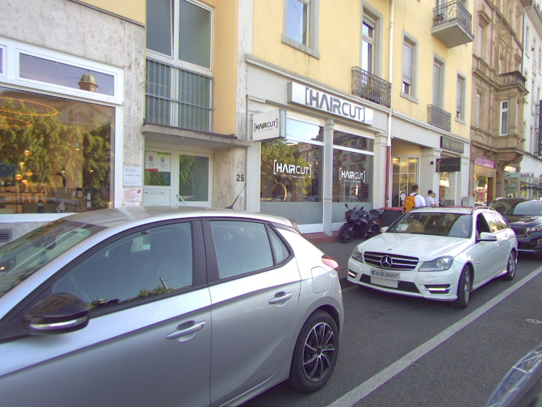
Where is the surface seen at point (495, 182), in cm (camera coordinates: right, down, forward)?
(1408, -125, 2196)

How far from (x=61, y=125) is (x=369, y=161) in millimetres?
10156

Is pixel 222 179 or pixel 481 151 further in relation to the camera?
pixel 481 151

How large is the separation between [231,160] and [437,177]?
1168cm

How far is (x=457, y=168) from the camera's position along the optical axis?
15.2 meters

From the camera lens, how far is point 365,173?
467 inches

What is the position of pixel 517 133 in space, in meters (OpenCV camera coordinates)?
(14.88, -4.10, 21.23)

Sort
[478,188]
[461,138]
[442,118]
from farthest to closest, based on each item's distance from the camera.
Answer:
[478,188] > [461,138] > [442,118]

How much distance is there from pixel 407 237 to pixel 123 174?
499 cm

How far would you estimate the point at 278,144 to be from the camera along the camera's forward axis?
52.0 feet

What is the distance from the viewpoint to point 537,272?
7453 millimetres

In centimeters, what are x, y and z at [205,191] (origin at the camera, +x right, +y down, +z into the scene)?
(-172, -31, 859)

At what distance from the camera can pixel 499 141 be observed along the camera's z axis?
71.9 ft

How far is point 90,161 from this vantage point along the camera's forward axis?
7577mm

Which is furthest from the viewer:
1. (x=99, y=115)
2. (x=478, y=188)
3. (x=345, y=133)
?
(x=478, y=188)

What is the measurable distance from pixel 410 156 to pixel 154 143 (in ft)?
45.3

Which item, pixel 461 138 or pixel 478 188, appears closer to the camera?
pixel 461 138

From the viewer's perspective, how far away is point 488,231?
630 centimetres

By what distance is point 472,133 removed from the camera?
1879 centimetres

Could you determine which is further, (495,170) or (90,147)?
(495,170)

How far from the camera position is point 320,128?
10.4 metres

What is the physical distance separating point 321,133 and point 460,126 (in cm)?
1089

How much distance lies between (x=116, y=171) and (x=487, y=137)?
854 inches
